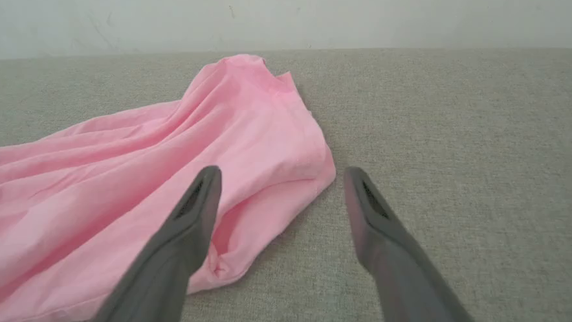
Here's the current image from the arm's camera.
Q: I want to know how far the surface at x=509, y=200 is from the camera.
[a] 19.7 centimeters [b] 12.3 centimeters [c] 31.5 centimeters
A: a
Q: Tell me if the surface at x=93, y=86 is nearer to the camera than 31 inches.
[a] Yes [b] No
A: a
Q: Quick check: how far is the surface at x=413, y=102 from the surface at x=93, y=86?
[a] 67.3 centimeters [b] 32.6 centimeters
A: b
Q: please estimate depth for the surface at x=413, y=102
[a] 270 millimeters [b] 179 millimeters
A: a
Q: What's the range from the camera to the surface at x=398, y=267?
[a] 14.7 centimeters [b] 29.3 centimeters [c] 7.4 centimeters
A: c
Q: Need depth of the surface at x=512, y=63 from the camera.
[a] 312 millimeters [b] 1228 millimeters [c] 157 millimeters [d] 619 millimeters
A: a
